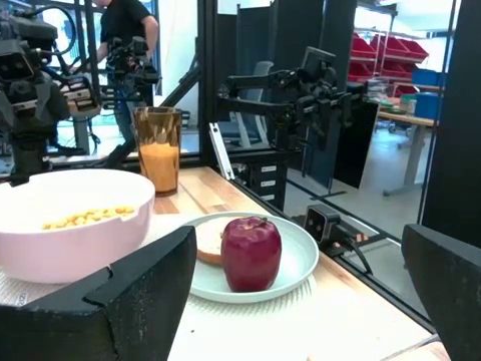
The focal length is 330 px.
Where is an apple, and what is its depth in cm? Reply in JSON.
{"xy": [252, 253], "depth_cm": 32.5}
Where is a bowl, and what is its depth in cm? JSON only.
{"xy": [47, 221], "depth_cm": 41.7}
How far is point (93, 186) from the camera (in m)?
0.453
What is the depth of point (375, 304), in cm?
36.9
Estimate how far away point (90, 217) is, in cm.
43.2
